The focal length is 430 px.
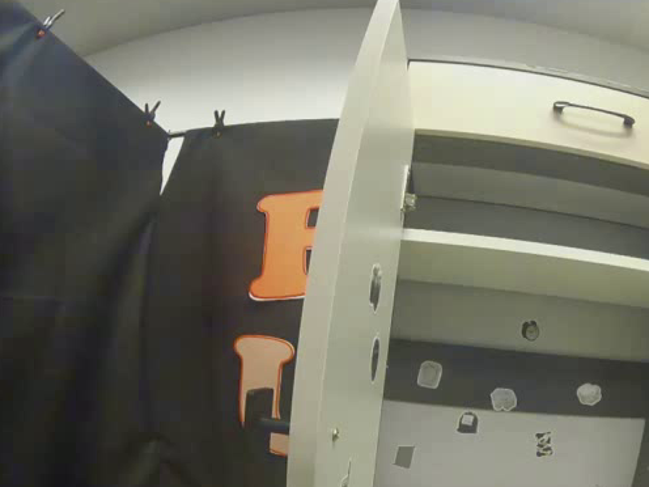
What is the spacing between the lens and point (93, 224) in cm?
92.0

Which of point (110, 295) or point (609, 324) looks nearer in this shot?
point (609, 324)

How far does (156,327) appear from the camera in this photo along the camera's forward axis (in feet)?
3.036

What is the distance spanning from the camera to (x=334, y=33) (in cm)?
120.3

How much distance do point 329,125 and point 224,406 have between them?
778 millimetres

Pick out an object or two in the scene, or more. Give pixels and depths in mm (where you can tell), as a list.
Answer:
- white shoe cabinet [568,267]
- dark handle [592,113]: 365 mm

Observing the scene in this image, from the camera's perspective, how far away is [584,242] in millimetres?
591

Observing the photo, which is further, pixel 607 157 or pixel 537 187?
pixel 537 187

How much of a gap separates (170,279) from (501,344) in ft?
2.457

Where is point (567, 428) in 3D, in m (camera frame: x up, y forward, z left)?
(-0.331, 0.531, -0.391)

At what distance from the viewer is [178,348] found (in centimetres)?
89.5

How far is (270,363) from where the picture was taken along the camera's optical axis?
83.3 cm

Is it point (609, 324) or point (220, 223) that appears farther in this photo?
point (220, 223)

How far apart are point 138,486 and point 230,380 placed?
1.309 ft

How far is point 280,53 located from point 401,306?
102.6 cm

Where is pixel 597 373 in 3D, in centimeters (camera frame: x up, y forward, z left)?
(-22.7, 54.7, -44.5)

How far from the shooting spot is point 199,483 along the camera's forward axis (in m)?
0.773

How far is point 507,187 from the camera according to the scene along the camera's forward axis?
0.534m
